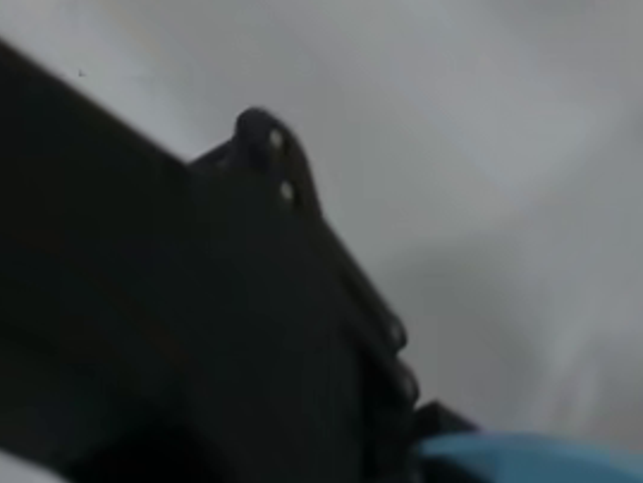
Question: is the spot at pixel (593, 139) behind the spot at pixel (111, 350) depth-wise
Yes or no?
Answer: Yes

Question: How far away does the spot at pixel (570, 381) sit from the point where this was shot? Roughly is fine.
Answer: 364 mm

Question: Tell me the distance from the viewpoint to the spot at pixel (641, 319). Roughly is fine.
Answer: 364 mm

Question: Given the spot at pixel (173, 104) and the spot at pixel (173, 414), return the one farther from the camera.
Answer: The spot at pixel (173, 104)

Question: If you measured straight from the spot at pixel (111, 350) to the spot at pixel (173, 104) with a ruler, what would you get? Roughly is fine.
Answer: 266 mm

